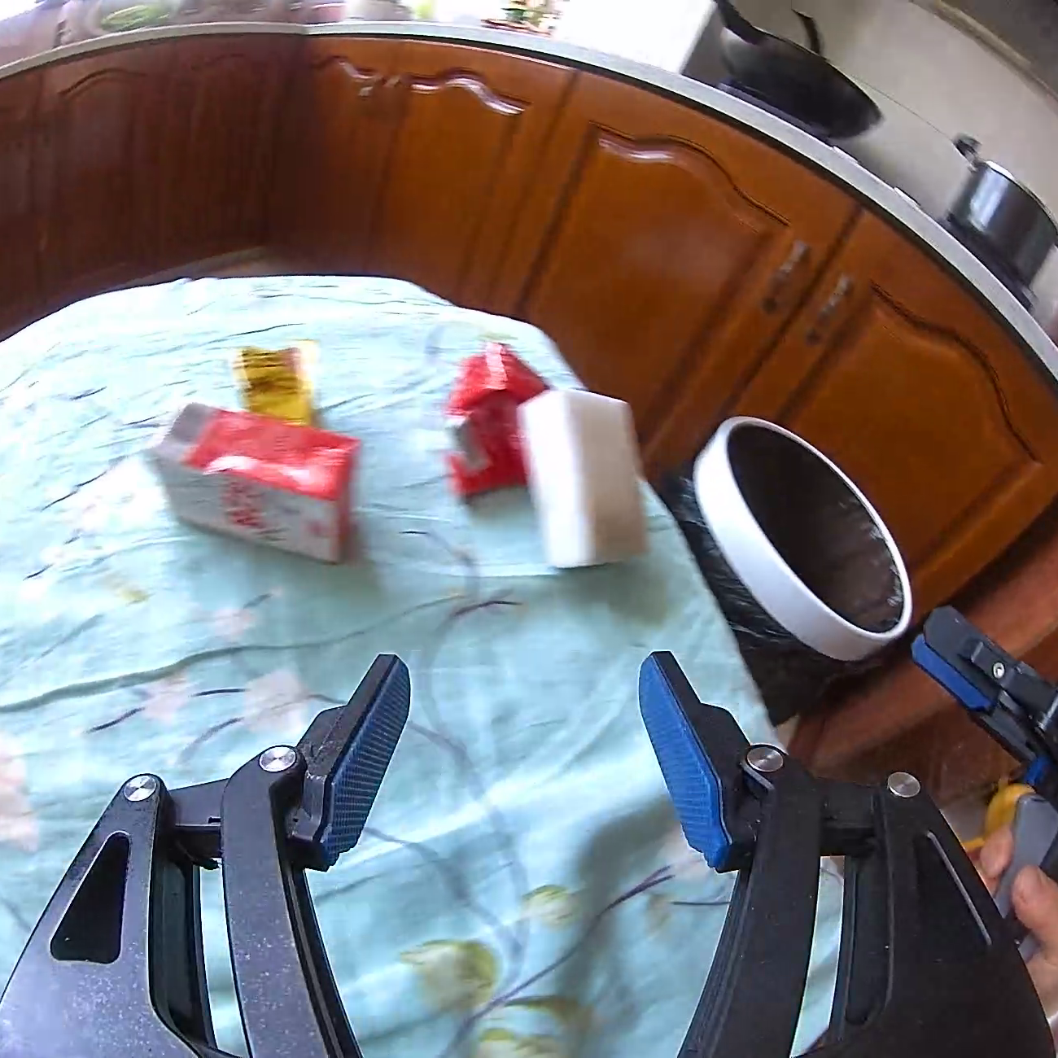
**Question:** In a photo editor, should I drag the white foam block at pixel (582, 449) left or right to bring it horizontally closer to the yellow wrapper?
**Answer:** Left

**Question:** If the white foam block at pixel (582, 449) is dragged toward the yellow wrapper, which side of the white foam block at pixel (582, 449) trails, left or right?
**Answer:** Right

